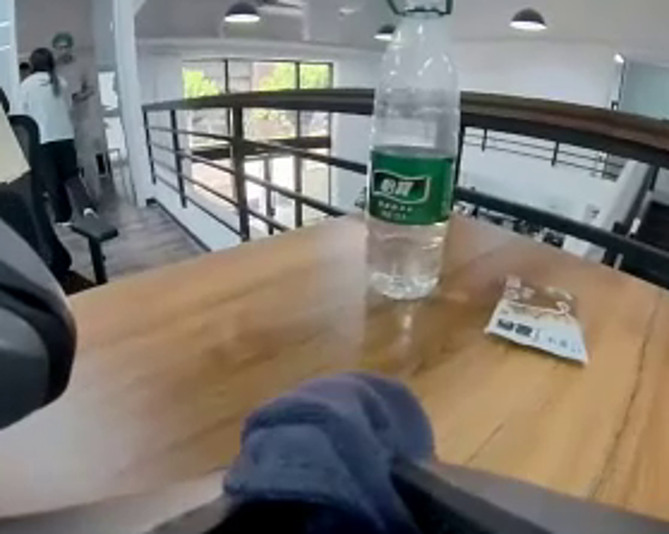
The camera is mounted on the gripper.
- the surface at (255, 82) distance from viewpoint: 530 centimeters
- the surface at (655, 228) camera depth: 379 centimeters
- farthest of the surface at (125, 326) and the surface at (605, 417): the surface at (125, 326)
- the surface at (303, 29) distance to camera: 505 centimeters
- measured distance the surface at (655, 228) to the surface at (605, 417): 541 centimeters
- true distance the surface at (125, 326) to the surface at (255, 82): 585 centimeters
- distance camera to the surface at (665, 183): 386 centimeters
